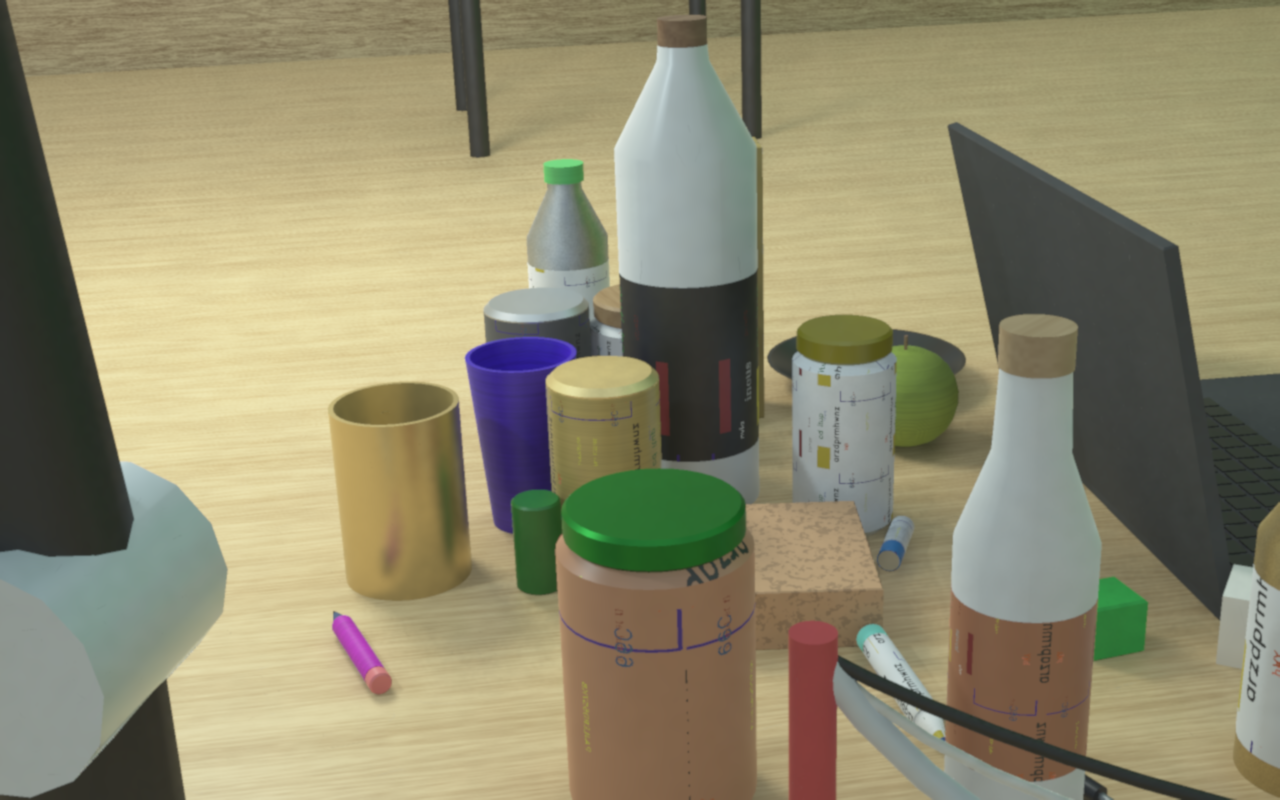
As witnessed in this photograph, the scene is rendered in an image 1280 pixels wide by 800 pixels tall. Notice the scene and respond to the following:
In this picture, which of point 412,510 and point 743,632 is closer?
point 743,632

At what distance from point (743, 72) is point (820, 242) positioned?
1.923ft

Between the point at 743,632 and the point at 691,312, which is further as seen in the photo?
the point at 691,312

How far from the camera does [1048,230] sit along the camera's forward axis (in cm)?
94.9

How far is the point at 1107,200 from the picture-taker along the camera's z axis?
1788 mm

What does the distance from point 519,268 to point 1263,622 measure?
3.328ft

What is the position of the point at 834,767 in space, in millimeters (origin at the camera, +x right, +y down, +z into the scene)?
(50, 94, 403)

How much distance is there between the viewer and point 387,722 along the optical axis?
2.615 ft

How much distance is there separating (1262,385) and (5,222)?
0.954 meters

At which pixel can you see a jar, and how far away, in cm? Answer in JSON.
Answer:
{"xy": [658, 638], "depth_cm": 65.5}

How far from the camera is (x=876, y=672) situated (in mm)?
818

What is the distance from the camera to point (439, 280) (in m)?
1.569

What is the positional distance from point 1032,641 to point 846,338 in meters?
0.331

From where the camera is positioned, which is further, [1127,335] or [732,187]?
[732,187]

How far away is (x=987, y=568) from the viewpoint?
635mm

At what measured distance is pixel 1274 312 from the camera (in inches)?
54.30

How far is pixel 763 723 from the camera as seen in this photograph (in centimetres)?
78.4

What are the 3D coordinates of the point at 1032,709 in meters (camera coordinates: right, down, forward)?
(0.161, 0.127, 0.648)

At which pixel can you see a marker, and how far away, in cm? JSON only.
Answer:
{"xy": [361, 654], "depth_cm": 83.9}
